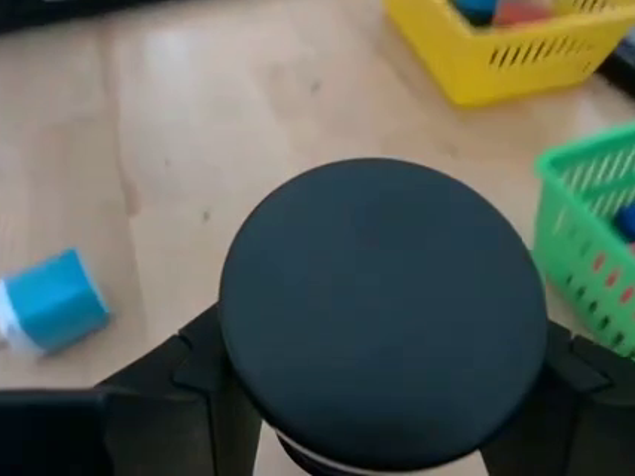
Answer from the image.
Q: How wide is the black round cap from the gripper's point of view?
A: 4.4 centimetres
